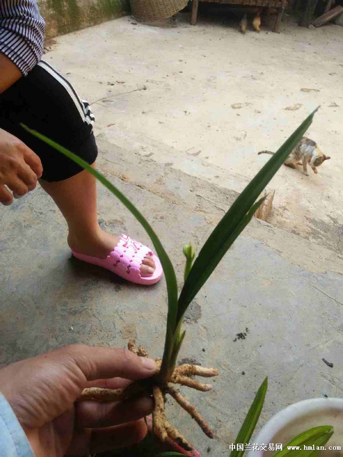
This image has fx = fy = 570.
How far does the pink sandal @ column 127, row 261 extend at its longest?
0.225 meters
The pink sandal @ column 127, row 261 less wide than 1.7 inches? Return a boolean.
False
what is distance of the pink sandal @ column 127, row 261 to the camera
1.377 meters
